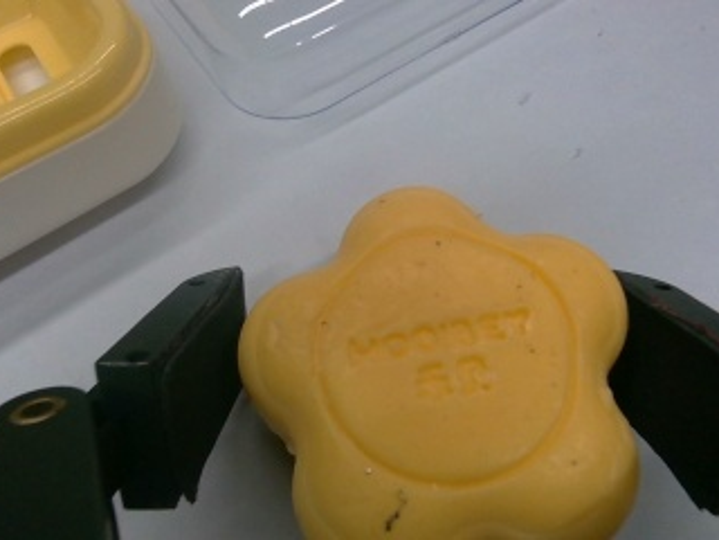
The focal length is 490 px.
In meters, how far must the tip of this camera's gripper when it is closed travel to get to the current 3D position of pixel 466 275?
0.048

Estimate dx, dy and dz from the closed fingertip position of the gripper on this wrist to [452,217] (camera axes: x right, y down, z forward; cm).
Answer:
(0.1, -1.5, -4.1)

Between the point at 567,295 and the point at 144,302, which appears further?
the point at 144,302

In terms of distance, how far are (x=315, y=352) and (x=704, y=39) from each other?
0.154m

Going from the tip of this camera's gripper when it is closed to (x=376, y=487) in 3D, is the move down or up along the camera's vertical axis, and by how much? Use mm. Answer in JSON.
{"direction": "down", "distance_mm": 18}

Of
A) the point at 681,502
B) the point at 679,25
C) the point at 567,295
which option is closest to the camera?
the point at 567,295

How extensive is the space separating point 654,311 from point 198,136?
11.8 centimetres

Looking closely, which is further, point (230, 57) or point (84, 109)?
point (230, 57)

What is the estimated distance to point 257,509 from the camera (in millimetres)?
95

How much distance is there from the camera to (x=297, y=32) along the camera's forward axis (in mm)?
152

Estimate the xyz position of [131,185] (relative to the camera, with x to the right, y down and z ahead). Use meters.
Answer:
(-0.055, -0.020, 0.120)

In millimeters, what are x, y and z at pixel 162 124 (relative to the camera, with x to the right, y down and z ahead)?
(-46, -34, 116)

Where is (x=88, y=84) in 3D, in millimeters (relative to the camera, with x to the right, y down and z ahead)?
(-54, -37, 98)

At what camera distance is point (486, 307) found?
0.064 meters

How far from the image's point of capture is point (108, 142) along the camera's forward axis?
0.347 ft

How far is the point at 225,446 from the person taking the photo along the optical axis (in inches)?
3.95

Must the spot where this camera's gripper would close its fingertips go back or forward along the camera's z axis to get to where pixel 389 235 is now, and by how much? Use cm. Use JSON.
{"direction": "back", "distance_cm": 4.4}

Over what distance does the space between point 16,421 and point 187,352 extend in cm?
2.1

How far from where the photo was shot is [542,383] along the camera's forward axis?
0.060 m

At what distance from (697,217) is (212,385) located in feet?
0.383

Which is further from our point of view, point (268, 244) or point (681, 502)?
point (268, 244)

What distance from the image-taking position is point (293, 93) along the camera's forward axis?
0.141 metres

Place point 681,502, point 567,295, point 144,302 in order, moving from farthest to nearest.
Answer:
point 144,302, point 681,502, point 567,295

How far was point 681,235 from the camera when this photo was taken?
4.50 inches

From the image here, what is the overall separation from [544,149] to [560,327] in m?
0.079

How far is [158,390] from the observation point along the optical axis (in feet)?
0.208

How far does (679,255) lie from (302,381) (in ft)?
0.319
